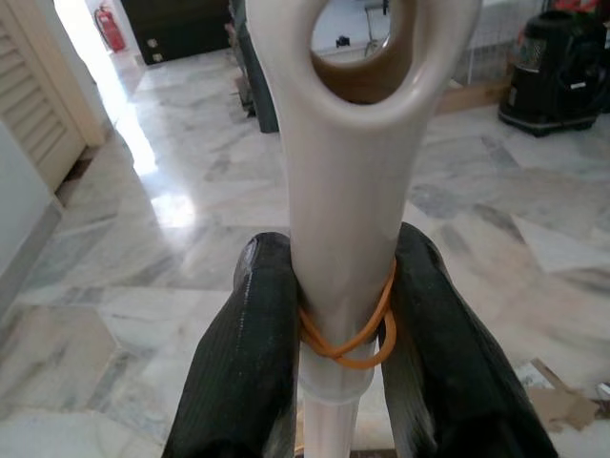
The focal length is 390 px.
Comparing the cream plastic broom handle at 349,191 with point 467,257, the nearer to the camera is the cream plastic broom handle at 349,191.
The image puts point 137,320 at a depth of 110 centimetres.
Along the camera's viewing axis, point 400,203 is 7 centimetres out.
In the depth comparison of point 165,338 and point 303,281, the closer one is point 303,281.
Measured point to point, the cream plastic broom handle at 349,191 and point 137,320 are 118 centimetres apart.
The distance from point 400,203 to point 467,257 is 113 centimetres.
